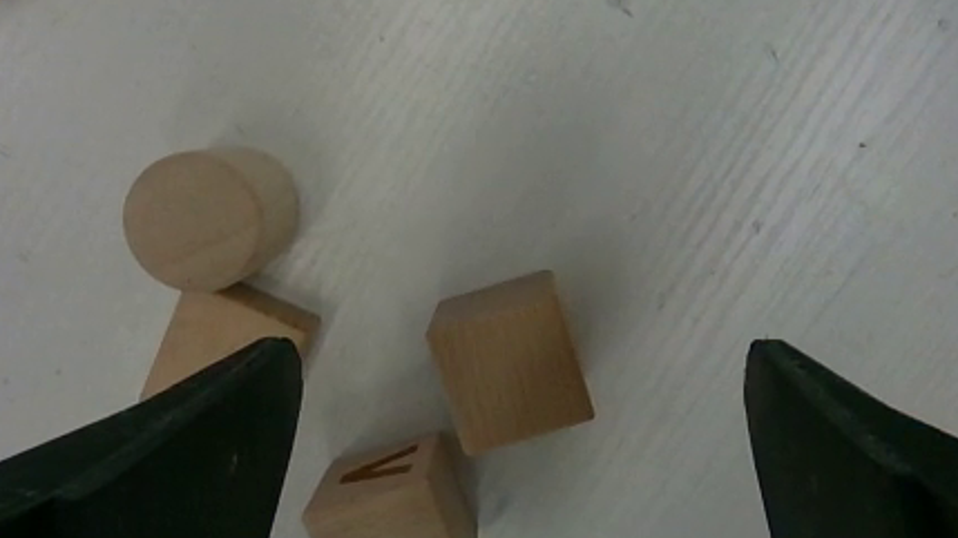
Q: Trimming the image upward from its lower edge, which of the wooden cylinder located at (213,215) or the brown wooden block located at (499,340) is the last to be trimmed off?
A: The wooden cylinder
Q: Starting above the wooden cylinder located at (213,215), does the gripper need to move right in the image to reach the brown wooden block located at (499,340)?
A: Yes
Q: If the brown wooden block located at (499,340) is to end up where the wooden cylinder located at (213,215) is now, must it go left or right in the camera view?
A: Left
